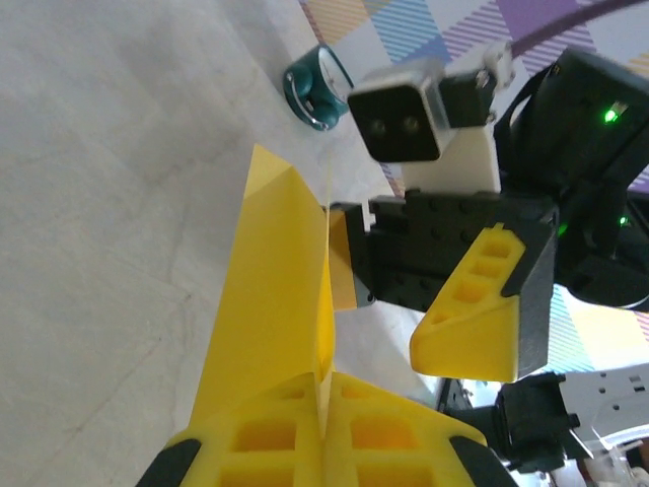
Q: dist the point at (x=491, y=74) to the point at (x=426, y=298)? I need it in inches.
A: ~4.5 inches
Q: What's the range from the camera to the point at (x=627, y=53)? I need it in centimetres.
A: Close to 54.8 centimetres.
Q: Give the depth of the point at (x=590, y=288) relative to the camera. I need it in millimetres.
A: 243 millimetres from the camera.
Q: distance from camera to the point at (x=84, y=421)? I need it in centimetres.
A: Looks like 18.6 centimetres.
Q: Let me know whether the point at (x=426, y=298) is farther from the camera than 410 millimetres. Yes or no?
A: No.
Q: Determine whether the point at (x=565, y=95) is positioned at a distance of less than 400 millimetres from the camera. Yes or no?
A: Yes.
